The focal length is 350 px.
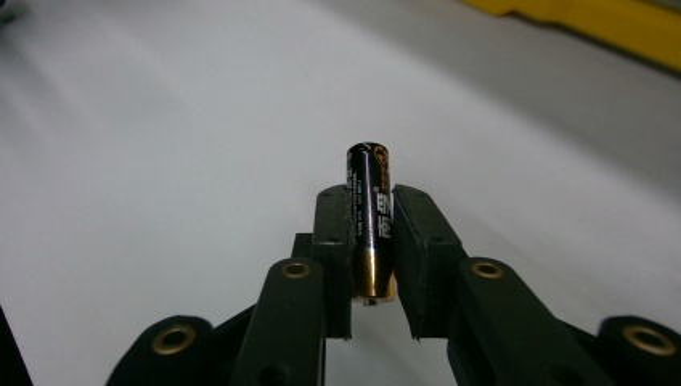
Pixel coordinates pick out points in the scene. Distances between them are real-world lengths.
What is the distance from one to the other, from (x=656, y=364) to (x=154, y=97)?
0.215 meters

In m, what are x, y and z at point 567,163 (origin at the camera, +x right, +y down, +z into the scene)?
(0.096, -0.013, 0.146)

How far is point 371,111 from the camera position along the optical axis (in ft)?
0.555

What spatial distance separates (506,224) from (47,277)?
0.187 meters

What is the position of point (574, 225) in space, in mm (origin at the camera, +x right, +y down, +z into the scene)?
(90, 12, 133)

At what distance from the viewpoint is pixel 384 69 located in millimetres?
182

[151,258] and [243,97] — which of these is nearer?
[151,258]

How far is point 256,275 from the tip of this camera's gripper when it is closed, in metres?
0.052

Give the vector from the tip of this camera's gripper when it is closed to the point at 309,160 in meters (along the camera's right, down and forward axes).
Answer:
(-0.023, -0.024, 0.046)

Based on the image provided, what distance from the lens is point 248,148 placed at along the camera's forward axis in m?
0.165

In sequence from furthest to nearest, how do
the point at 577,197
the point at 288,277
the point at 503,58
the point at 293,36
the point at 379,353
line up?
1. the point at 293,36
2. the point at 503,58
3. the point at 577,197
4. the point at 379,353
5. the point at 288,277

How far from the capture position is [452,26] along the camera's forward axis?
0.194m

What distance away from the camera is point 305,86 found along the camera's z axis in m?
0.182

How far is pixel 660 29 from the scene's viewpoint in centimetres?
14.9

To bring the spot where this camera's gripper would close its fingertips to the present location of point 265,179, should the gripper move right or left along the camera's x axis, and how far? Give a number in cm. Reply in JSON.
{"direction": "left", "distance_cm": 4.2}

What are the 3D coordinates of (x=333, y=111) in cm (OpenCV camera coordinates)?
(-0.3, -4.0, 17.1)

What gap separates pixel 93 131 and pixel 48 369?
0.370 feet

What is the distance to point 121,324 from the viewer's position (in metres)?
0.130

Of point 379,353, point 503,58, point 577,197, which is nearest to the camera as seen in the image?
point 379,353

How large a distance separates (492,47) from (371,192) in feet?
0.458

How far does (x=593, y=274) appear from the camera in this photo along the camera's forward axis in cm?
12.4

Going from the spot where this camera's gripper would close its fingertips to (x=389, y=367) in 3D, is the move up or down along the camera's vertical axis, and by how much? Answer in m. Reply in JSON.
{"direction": "down", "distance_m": 0.049}

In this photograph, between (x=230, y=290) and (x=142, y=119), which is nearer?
(x=230, y=290)

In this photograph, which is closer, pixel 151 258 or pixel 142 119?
pixel 151 258

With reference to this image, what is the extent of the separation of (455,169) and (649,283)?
0.077 m

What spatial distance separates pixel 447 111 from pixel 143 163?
14.7 cm

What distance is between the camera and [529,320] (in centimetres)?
5.4
